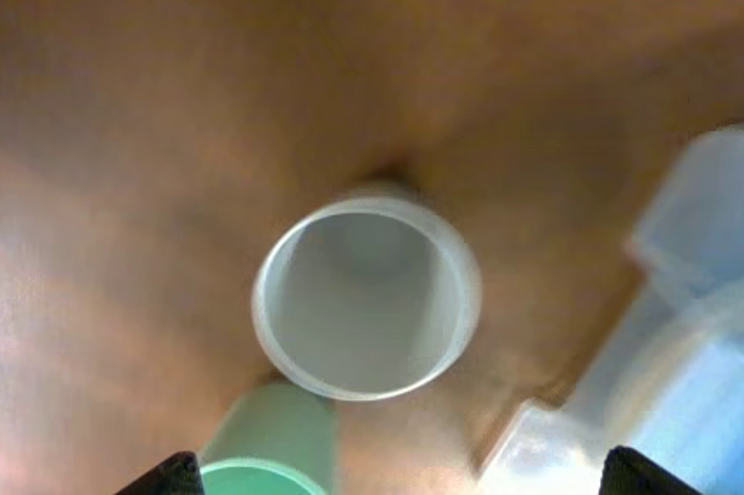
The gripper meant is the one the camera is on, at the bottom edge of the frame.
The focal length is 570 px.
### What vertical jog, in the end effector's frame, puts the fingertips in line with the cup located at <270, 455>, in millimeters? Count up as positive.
-95

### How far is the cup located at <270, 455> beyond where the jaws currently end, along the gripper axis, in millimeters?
106

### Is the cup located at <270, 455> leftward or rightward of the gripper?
left

